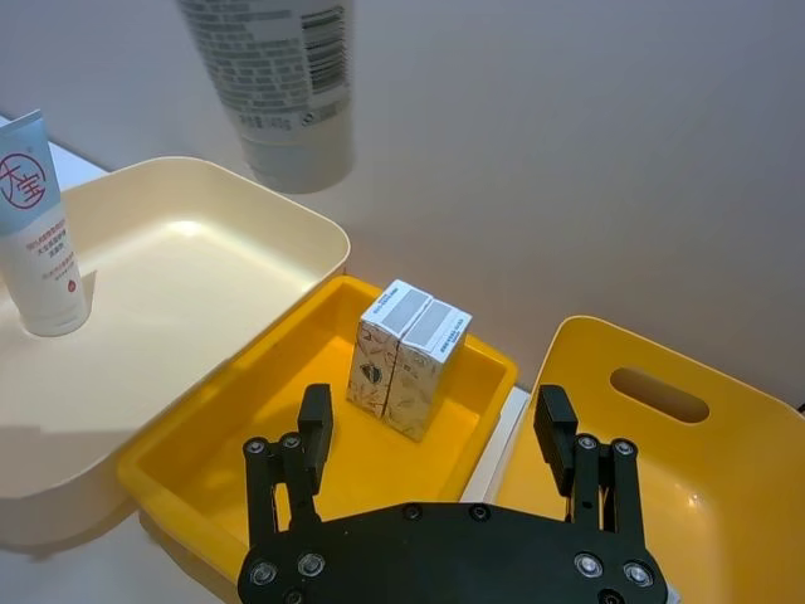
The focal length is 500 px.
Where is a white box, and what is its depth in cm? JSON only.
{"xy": [384, 324], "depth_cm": 36.3}
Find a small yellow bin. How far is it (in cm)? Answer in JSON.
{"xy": [180, 468], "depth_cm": 33.1}
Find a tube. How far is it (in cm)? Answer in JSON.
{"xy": [38, 257], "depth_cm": 36.5}
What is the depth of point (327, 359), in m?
0.457
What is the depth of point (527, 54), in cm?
33.5
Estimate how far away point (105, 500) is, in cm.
29.7
